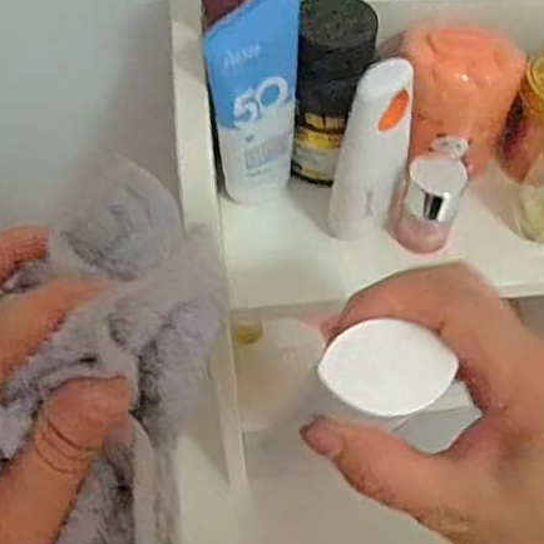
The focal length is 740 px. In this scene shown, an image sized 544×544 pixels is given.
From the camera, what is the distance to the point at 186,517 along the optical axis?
1.904 feet

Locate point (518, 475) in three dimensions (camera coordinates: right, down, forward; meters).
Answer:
(0.077, 0.064, 0.228)

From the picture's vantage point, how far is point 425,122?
384mm

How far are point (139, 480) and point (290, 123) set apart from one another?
8.55 inches

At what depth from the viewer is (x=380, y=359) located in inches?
8.87

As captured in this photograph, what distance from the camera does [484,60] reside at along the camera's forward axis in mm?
364

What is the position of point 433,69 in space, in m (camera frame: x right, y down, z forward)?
(0.080, -0.100, 0.360)

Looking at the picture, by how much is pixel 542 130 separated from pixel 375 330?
0.214 metres

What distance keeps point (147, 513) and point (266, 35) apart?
20.9 cm

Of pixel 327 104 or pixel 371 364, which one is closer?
pixel 371 364

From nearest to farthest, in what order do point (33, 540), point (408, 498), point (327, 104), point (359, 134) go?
point (33, 540) → point (408, 498) → point (359, 134) → point (327, 104)

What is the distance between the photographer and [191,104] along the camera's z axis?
32.4 cm

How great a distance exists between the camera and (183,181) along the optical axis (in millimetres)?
322

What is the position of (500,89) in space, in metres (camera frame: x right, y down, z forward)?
(0.116, -0.093, 0.367)

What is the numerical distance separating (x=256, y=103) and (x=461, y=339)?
0.171 meters

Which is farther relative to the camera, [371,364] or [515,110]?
[515,110]

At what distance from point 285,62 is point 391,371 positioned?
0.585ft

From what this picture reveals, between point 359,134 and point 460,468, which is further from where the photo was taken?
point 359,134

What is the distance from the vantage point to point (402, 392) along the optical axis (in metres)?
0.224

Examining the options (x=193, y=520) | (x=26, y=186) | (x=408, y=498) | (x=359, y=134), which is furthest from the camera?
(x=26, y=186)

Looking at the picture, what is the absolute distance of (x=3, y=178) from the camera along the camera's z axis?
82.1 centimetres

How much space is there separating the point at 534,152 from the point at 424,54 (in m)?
0.087

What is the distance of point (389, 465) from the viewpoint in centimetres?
23.3
